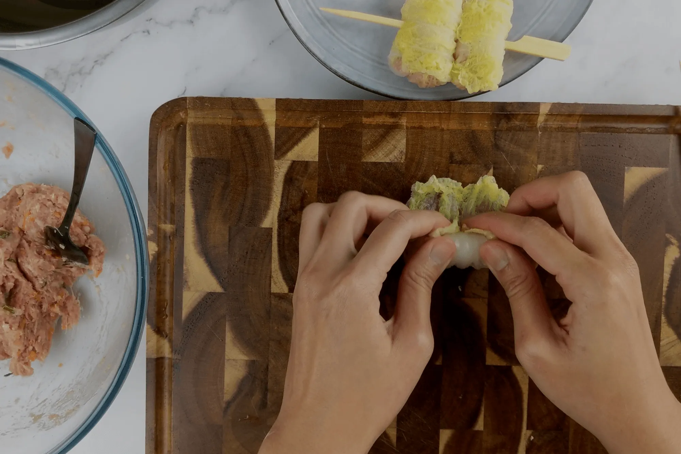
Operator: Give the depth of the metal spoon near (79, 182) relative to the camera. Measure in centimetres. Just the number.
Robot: 38.6
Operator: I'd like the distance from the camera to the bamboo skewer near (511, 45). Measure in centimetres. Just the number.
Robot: 39.7
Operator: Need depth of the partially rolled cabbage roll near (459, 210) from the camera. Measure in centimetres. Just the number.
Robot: 42.0
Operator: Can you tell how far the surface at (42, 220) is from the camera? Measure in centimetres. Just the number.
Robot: 40.4
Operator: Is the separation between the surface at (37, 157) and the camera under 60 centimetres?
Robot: yes
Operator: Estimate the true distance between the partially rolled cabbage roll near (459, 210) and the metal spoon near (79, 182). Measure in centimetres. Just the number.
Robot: 23.6
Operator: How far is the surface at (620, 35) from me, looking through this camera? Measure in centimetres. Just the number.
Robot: 44.4
